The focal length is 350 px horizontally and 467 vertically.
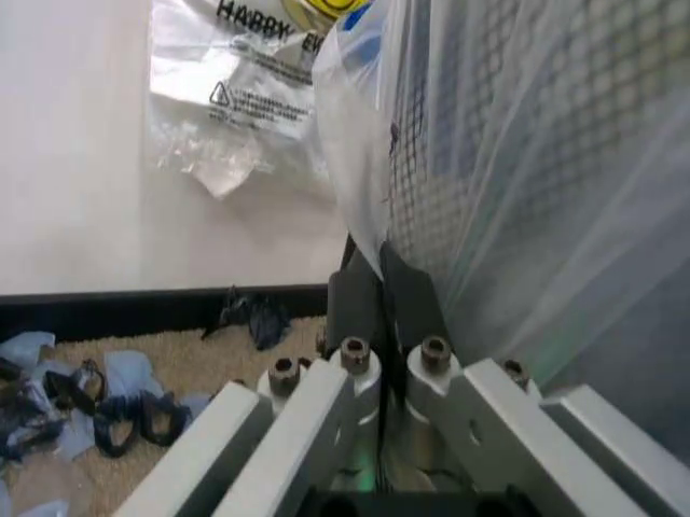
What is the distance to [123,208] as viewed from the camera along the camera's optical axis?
388mm

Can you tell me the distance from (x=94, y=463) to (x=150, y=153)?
0.749 feet

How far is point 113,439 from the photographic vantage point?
1.147 feet

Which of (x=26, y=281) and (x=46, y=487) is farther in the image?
(x=26, y=281)

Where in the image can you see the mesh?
[458, 162]

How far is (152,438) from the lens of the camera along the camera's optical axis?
365 millimetres

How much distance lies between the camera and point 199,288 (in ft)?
1.584

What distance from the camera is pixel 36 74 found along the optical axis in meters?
0.308

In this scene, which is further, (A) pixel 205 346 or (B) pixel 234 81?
(A) pixel 205 346

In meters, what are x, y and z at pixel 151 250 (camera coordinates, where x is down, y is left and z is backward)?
(-0.009, 0.232, -0.425)

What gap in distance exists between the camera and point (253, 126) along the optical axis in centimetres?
36.5

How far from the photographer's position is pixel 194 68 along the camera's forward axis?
329 millimetres

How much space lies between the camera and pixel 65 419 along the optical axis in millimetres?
344

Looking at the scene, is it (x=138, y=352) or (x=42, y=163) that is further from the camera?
(x=138, y=352)

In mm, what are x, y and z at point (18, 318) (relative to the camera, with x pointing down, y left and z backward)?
(46, 343, -371)

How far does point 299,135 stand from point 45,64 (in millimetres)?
232

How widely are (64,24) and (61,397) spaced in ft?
0.880

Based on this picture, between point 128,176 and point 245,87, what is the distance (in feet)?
0.491
